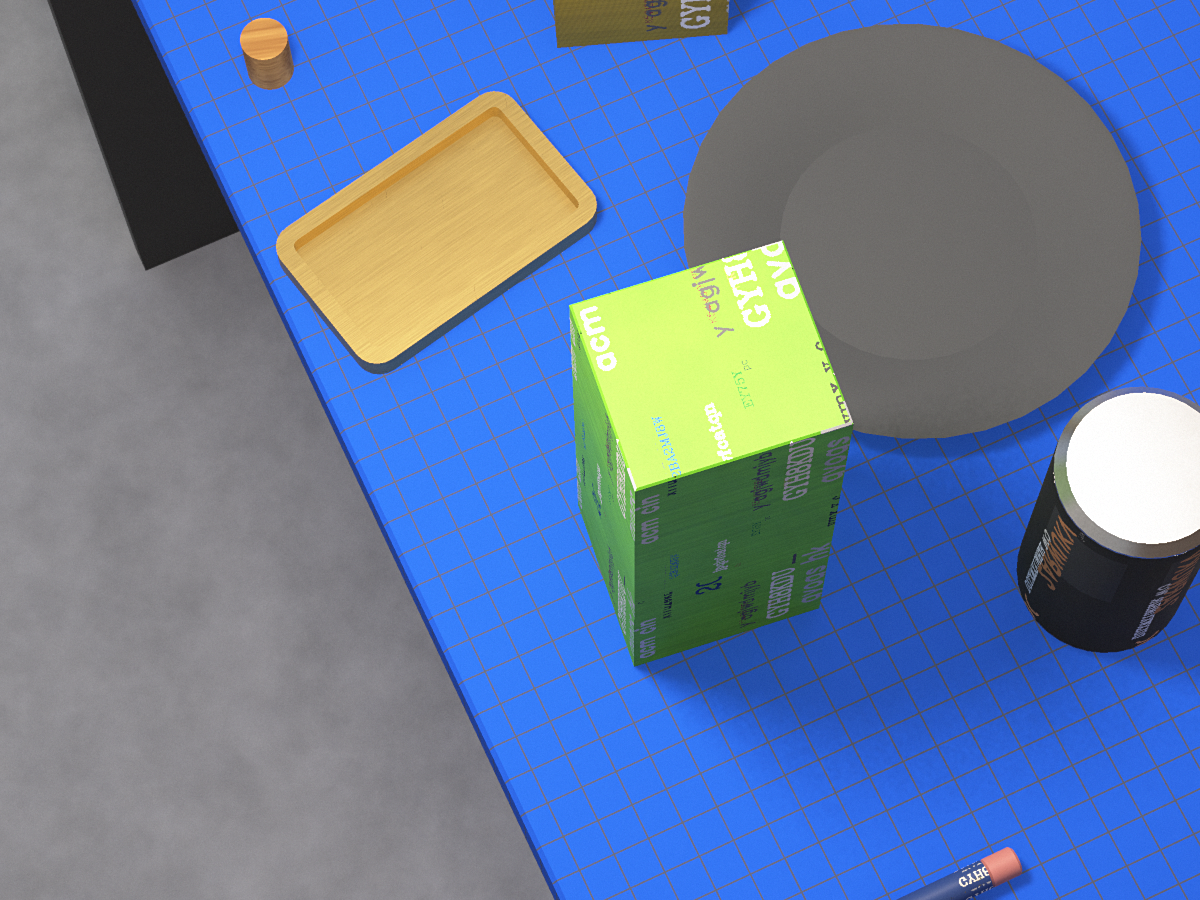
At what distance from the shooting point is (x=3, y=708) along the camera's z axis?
7.011 feet

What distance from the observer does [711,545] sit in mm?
1099

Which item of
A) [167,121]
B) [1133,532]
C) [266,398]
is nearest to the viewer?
[1133,532]

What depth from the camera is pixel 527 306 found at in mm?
1263

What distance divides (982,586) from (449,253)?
0.257 metres

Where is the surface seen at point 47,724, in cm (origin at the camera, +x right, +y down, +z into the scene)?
(-38.3, 19.0, 213.3)

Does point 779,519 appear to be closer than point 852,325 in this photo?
Yes

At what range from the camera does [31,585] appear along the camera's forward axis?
216.9 cm

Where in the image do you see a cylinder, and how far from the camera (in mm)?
(267,53), 1276 mm

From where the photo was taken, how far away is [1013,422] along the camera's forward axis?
48.92 inches

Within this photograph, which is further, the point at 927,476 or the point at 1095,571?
the point at 927,476

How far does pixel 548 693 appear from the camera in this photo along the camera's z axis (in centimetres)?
120.3

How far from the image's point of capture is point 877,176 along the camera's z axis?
127.8 centimetres

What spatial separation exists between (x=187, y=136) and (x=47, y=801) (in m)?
0.466

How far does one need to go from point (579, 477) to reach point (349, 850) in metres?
0.959

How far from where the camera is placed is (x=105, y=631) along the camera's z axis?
7.075ft

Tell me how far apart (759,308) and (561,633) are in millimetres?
219

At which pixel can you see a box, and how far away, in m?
(707, 450), 1.025 m

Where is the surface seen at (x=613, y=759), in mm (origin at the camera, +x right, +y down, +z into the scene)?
(5, 120, 1194)
